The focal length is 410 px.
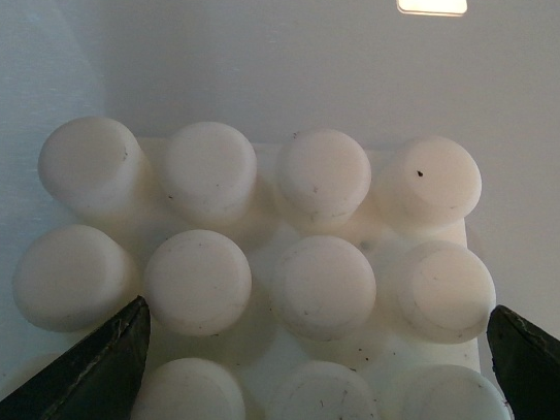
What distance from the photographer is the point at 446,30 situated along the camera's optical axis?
16.4 centimetres

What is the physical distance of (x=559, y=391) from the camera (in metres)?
0.074

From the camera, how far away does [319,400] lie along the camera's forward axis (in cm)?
8.8

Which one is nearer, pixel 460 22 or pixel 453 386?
pixel 453 386

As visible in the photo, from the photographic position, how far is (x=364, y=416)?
8.8 cm

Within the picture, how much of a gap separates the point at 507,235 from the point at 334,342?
73mm

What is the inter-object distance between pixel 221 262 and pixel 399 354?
0.181ft

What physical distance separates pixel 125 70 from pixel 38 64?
31mm

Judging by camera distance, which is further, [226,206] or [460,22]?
[460,22]

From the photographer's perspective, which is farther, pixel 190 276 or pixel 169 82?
pixel 169 82

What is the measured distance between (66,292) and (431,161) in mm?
96

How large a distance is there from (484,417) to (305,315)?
0.149 feet

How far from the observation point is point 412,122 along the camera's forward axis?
0.150m

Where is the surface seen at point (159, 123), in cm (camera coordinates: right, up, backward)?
(-4.2, 3.0, -14.6)

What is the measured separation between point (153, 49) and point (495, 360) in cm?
15.0

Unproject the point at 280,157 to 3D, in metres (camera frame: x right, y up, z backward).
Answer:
(0.000, 0.014, -0.109)

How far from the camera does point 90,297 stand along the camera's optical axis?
0.094 m

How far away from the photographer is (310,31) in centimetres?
16.1

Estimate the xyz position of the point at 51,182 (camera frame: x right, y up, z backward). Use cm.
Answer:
(-5.7, 0.7, -10.1)

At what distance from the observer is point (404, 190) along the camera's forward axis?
108 millimetres

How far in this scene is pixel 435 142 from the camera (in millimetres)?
111
